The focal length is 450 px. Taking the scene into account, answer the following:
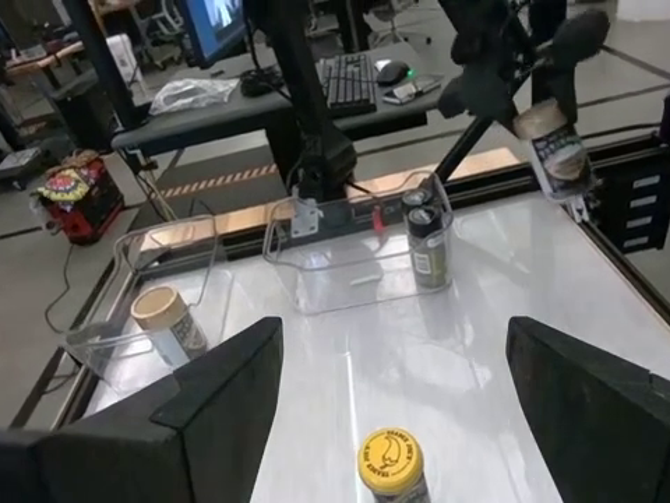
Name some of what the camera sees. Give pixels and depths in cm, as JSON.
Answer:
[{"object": "table", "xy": [478, 336], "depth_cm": 54.5}]

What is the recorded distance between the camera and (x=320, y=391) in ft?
1.76

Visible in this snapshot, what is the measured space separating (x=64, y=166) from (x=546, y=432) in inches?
143.66

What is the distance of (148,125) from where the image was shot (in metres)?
1.13

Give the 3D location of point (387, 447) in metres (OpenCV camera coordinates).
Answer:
(0.040, 0.150, 0.342)

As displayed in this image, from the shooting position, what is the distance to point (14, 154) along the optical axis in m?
4.64

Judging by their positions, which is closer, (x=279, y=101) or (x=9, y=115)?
(x=279, y=101)

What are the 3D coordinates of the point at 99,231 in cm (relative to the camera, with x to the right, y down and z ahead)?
(-157.3, -13.5, 309.1)

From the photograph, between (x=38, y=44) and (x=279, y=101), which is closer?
(x=279, y=101)

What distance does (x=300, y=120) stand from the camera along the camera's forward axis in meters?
0.69

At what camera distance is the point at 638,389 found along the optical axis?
66 millimetres

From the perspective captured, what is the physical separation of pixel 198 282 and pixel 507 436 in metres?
0.55

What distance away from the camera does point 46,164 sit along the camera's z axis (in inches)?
177.63

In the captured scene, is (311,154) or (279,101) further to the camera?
(279,101)

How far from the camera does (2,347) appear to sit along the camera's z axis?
236.9 centimetres

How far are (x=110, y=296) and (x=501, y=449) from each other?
2.166ft

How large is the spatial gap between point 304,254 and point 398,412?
0.35m

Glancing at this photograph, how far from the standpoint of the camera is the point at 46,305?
102.23 inches
